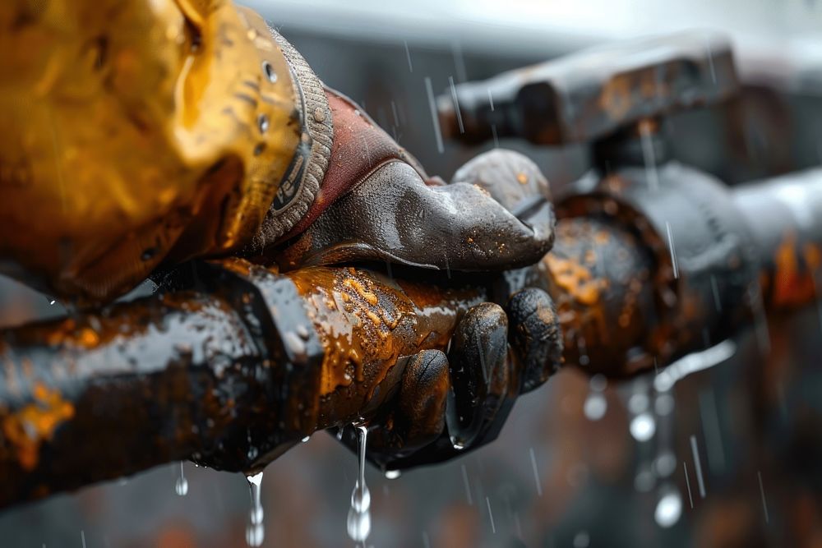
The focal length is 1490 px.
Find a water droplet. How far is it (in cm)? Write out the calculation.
Position in the image: (360, 496)
Edge pixels: (358, 541), (363, 426)
Apparent size = √((363 − 358)² + (541 − 426)²) = 115 px
Real size ≈ 4.8 cm
Depth = focal length × real size / apparent size = 1490 × 4.8 / 115 = 62.2 cm
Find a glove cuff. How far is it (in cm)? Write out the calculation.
Position in the image: (305, 152)
Edge pixels: (274, 242), (305, 60)
Apparent size = √((305 − 274)² + (242 − 60)²) = 185 px
Real size ≈ 7.2 cm
Depth = focal length × real size / apparent size = 1490 × 7.2 / 185 = 58.0 cm
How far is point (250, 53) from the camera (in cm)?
54.3
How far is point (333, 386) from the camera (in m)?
0.557
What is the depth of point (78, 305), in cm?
53.4
